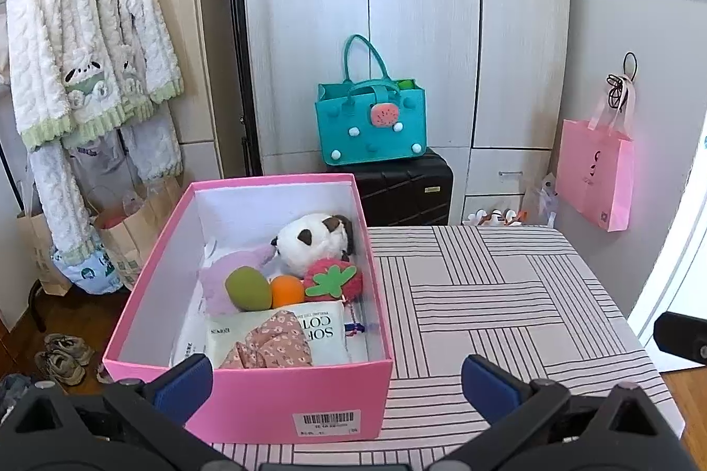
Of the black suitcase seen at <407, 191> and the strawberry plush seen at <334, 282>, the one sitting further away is the black suitcase.
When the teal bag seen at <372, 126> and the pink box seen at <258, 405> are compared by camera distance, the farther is the teal bag.
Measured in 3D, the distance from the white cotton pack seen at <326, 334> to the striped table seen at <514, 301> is 24 centimeters.
